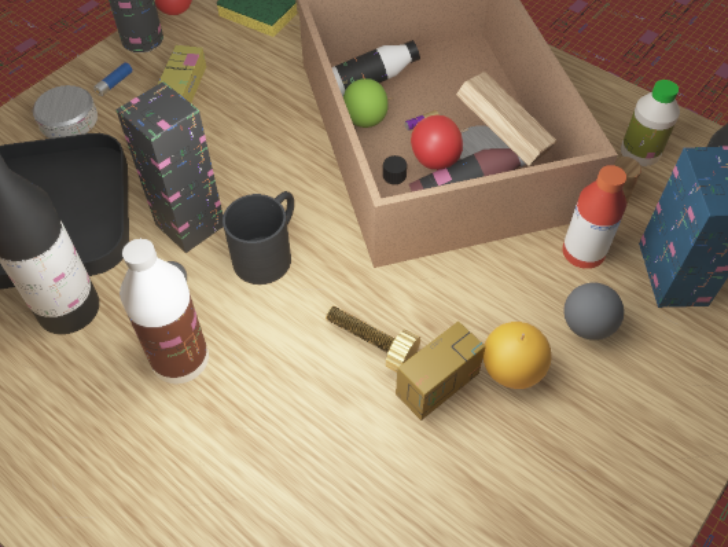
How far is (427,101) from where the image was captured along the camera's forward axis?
116.5cm

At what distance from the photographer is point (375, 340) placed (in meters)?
0.902

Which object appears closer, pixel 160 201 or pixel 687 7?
pixel 160 201

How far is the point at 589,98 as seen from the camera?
1.172 m

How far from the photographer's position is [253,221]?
99.0 cm

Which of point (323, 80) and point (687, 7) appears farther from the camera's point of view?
point (687, 7)

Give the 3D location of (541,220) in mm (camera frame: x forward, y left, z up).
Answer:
(1011, -227, 68)

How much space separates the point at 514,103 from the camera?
3.236 feet

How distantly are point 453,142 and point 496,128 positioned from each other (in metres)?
0.057

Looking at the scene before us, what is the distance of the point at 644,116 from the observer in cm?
103.3

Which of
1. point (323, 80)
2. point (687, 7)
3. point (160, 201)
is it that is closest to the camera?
point (160, 201)

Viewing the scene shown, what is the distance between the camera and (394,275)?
3.243ft

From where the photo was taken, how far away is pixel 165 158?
0.874m

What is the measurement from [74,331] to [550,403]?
56.2 centimetres

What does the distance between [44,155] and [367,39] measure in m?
0.503

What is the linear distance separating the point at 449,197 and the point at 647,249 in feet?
0.878

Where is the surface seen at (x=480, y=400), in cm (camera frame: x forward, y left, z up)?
(89.0, -13.0, -14.3)

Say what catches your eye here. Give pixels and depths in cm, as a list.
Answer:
- bottle (377, 65): 112.7 cm
- box (440, 370): 83.9 cm
- bolt (377, 337): 90.2 cm
- cap (394, 169): 105.6 cm
